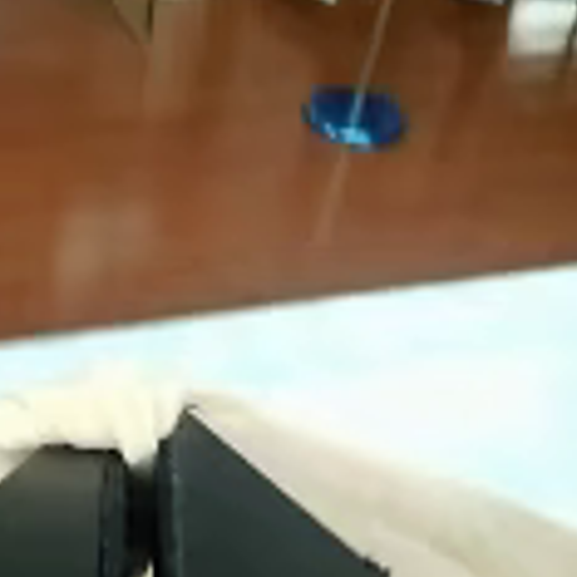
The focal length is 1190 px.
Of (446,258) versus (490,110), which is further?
(490,110)

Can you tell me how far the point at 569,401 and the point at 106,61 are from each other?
5.574 ft

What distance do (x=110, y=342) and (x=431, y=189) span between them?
1.494 meters

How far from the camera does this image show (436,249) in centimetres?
225.7

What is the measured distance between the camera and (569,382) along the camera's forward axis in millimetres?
1060

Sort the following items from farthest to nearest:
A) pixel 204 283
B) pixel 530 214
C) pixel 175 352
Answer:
pixel 530 214, pixel 204 283, pixel 175 352

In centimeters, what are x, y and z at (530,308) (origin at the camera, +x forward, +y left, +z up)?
(112.5, -22.1, -1.8)

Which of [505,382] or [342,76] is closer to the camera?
[505,382]

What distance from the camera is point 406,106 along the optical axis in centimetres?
260.8

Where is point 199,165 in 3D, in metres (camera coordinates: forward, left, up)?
(2.301, 0.172, 0.240)

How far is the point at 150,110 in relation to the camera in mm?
2407

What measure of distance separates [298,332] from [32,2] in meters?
1.843

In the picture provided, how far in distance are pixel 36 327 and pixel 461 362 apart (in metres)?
1.000

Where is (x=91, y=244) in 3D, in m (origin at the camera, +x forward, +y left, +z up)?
(2.064, 0.346, 0.078)

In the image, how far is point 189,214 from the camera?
85.81 inches

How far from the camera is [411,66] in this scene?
2732 millimetres

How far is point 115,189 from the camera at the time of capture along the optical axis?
2192mm

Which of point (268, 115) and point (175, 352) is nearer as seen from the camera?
point (175, 352)

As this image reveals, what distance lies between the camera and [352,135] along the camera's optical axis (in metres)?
2.469

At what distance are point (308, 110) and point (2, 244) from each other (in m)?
0.784

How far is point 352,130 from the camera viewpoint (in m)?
2.482

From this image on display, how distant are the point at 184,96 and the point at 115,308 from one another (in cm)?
67.5

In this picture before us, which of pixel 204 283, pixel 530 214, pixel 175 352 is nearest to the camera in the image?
pixel 175 352
